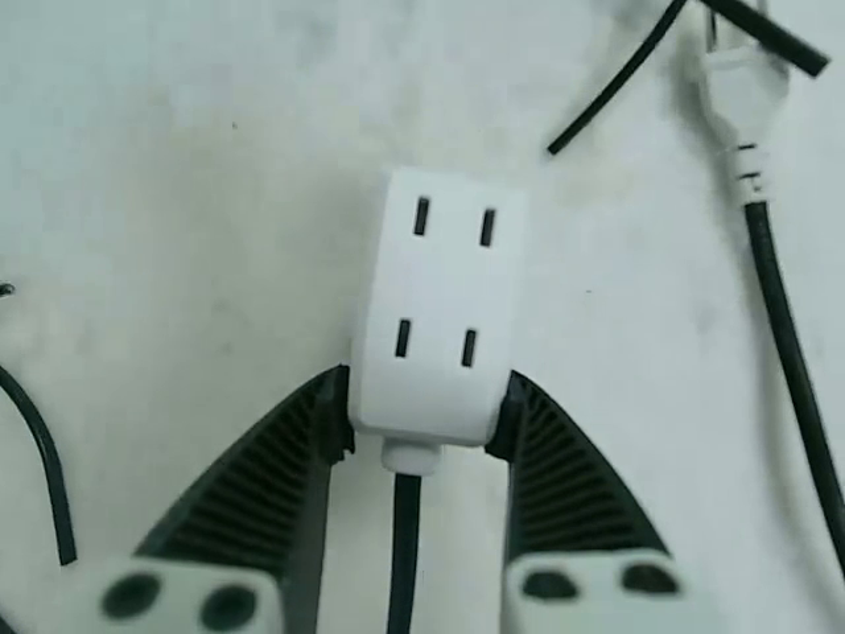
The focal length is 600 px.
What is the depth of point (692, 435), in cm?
15.4
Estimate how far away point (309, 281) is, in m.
0.183
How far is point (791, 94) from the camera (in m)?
0.152
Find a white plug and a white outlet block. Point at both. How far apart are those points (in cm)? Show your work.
White plug: pixel (736, 78), depth ≈ 14.6 cm
White outlet block: pixel (441, 309), depth ≈ 11.8 cm
Difference across the image ≈ 9.2 cm
Depth difference = 14.6 - 11.8 = 2.8 cm
Distance = √(difference across the image² + depth difference²) = √(9.2² + 2.8²) = 9.6 cm
